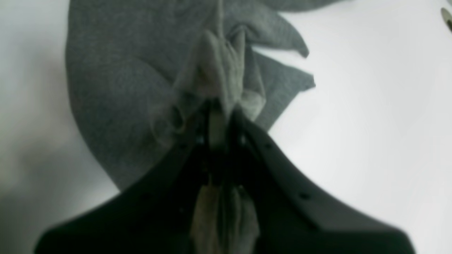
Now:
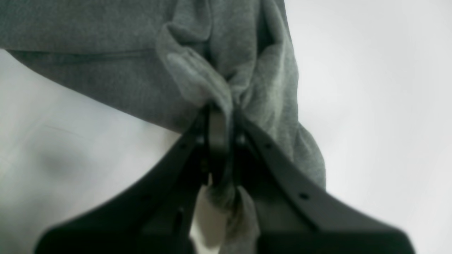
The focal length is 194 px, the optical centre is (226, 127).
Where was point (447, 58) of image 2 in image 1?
[426, 111]
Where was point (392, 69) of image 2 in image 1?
[385, 115]
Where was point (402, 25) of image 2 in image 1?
[394, 80]
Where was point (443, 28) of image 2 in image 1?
[424, 86]
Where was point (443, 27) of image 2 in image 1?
[424, 85]
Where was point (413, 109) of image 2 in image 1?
[399, 149]
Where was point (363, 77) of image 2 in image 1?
[363, 119]
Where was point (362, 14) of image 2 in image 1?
[365, 67]
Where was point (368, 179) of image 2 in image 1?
[363, 205]
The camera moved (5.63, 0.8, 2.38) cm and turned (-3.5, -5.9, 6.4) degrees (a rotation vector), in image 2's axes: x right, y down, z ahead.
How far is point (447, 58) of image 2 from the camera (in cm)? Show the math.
Same point in image 1: (426, 111)
Lens distortion: too large to triangulate
Depth ≈ 23.3 cm
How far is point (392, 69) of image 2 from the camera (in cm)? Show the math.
Same point in image 1: (385, 115)
Lens distortion: small
Without the rotation = (385, 115) rotated by (3.5, 5.9, -6.4) degrees = (420, 80)
Shift in x = 420 − 392 = 28 px
Pixels from centre = 420 − 226 = 194 px
Depth = (focal length × move right − pixels from centre × move ahead) / shift = (194 × 5.63 − 194 × 2.38) / 28 = (1092.22 − 461.72) / 28 = 630.5 / 28 = 22.5 cm
